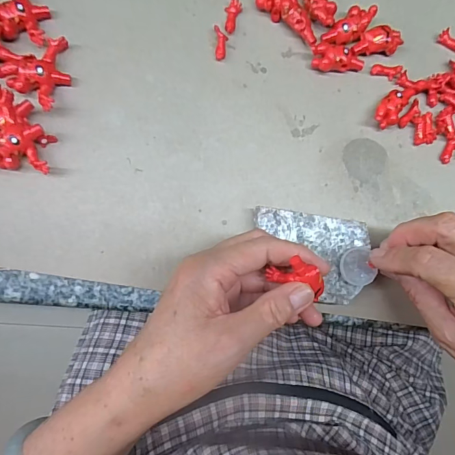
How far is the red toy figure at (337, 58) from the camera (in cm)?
28.6
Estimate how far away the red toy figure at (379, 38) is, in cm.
29.0
